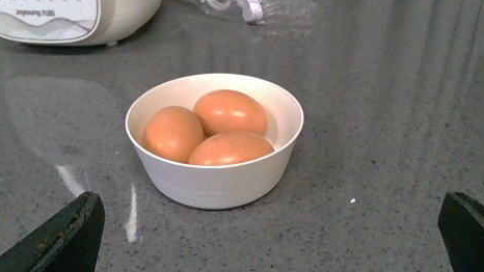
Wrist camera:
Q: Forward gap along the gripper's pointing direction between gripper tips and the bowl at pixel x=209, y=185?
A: Approximately 10.8 cm
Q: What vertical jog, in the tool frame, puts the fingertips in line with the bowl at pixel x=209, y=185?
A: Down: 8.6 cm
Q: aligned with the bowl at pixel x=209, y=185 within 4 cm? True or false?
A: False
